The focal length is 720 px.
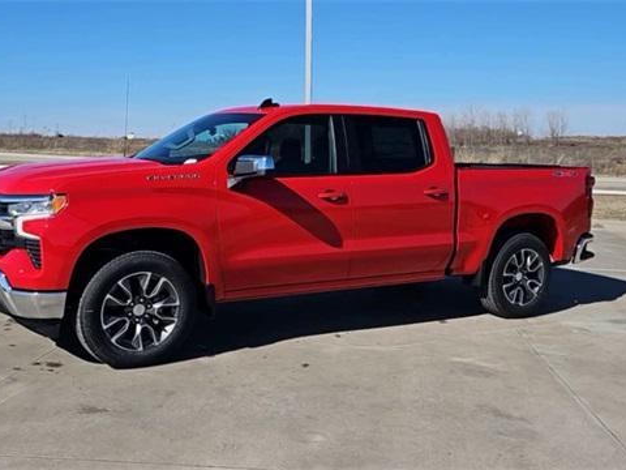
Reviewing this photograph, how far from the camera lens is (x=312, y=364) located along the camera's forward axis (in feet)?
18.0

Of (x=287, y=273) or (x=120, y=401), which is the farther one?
(x=287, y=273)

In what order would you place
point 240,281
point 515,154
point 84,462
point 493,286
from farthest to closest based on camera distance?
point 515,154
point 493,286
point 240,281
point 84,462

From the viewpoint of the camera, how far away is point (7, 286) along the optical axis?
4937mm

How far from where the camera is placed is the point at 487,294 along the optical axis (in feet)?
23.2

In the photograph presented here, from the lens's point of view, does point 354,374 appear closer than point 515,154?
Yes

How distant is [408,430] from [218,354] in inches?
75.3

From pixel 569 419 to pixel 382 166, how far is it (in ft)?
8.55

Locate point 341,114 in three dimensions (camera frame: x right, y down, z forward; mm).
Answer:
(235, -1019, 6120)

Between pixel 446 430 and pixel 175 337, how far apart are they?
2.14 m

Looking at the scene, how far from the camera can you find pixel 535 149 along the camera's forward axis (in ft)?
169

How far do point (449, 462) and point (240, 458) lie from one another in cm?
111

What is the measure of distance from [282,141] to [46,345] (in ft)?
8.21

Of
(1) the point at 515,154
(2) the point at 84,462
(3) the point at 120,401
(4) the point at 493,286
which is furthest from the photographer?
(1) the point at 515,154

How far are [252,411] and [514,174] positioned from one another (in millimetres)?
3819

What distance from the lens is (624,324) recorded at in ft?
23.5

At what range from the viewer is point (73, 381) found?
4.89m

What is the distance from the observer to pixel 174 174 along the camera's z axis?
5242 millimetres

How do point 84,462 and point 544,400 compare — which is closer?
point 84,462

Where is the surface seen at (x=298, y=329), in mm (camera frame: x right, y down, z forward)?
(-136, 852, 6517)

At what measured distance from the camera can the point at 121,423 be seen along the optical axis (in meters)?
4.22

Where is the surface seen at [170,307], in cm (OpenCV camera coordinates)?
(-107, 54, 536)

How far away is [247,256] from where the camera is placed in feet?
18.3
